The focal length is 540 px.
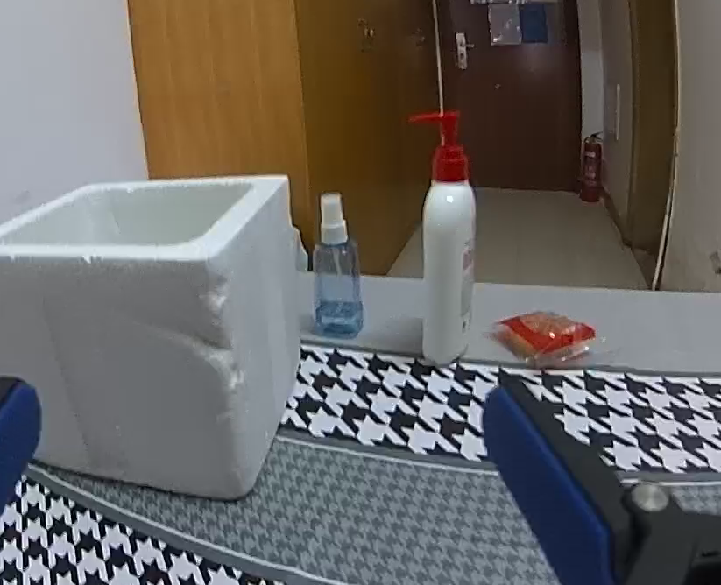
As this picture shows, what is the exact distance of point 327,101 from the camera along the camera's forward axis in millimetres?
1615

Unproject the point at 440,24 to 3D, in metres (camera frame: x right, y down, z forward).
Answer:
(0.631, -1.865, 3.451)

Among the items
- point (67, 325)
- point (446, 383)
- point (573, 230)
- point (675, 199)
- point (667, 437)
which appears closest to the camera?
point (67, 325)

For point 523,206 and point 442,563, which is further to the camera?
point 523,206

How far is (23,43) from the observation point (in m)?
1.08

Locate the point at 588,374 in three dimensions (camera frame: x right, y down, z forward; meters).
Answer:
(0.189, 0.070, 0.412)

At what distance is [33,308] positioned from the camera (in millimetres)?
254

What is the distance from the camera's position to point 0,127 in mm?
1071

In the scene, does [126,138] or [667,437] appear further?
[126,138]

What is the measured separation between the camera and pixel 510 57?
3417mm

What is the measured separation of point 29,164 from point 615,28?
10.182 feet

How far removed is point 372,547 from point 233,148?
4.771ft

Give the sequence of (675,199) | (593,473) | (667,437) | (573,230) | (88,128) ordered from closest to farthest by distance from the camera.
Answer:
(593,473)
(667,437)
(88,128)
(675,199)
(573,230)

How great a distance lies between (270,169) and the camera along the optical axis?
154.6 centimetres

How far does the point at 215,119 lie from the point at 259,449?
1.41m

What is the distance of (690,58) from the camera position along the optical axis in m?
1.50

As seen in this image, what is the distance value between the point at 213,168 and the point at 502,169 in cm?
268.5

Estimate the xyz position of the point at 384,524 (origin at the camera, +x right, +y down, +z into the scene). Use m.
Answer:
(0.018, 0.134, 0.291)

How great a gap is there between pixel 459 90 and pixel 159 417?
12.337ft

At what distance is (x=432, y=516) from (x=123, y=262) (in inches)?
8.70

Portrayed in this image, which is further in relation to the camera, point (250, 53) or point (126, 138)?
point (126, 138)

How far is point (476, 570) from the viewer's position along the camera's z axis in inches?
10.04

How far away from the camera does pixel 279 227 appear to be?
35.4cm
